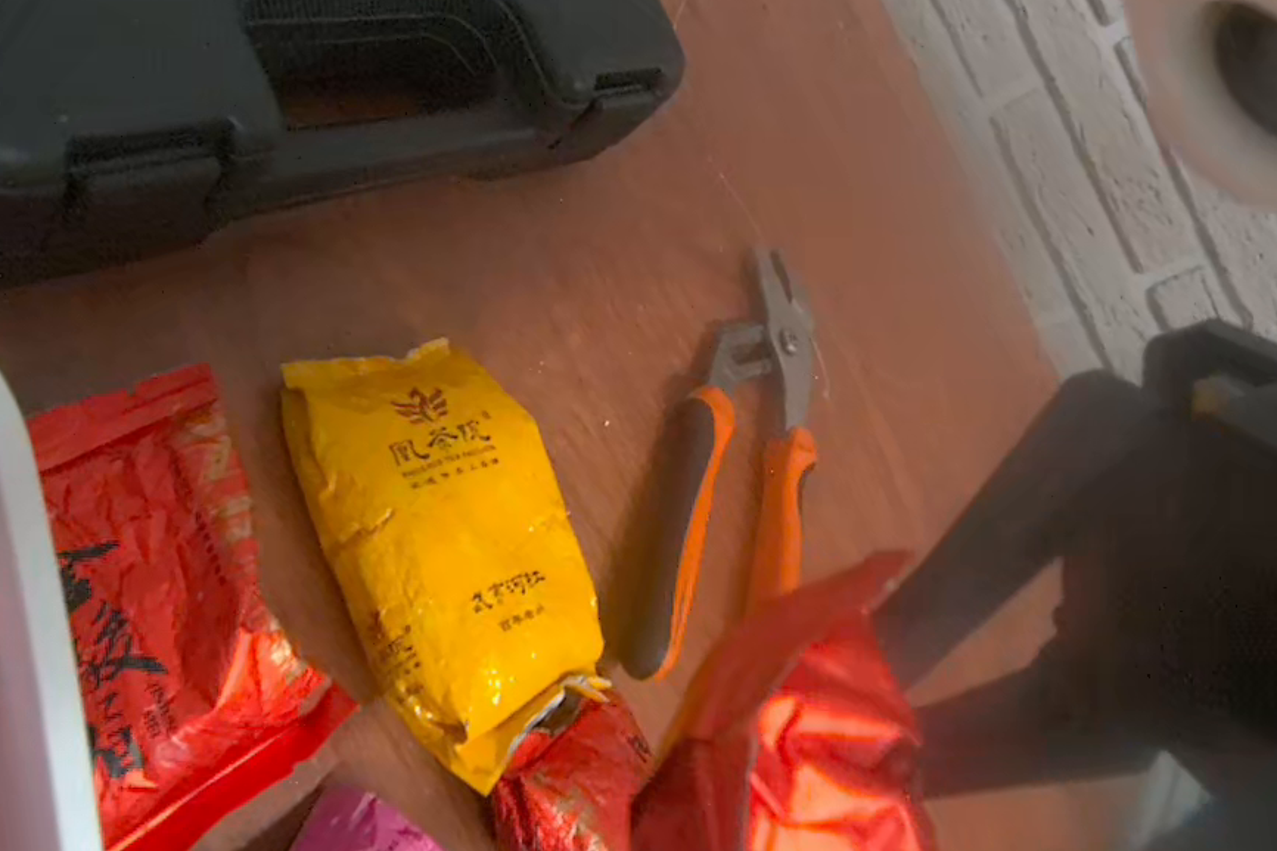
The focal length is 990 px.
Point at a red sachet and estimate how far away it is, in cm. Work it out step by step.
Location: (213, 710)
Opposite edges: (157, 376), (235, 810)
Span in pixels = sqrt((235 - 157)**2 + (810 - 376)**2) = 441 px
Actual span ~ 9.4 cm
Distance from the camera = focal length * actual span / span in pixels = 990 * 9.4 / 441 = 21.1 cm
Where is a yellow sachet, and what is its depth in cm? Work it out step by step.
Location: (428, 483)
Opposite edges: (383, 358), (521, 738)
Span in pixels = sqrt((521 - 383)**2 + (738 - 358)**2) = 404 px
Actual span ~ 10.3 cm
Distance from the camera = focal length * actual span / span in pixels = 990 * 10.3 / 404 = 25.2 cm
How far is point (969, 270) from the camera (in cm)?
60.4
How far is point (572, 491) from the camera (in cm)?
32.8
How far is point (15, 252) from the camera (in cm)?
20.8
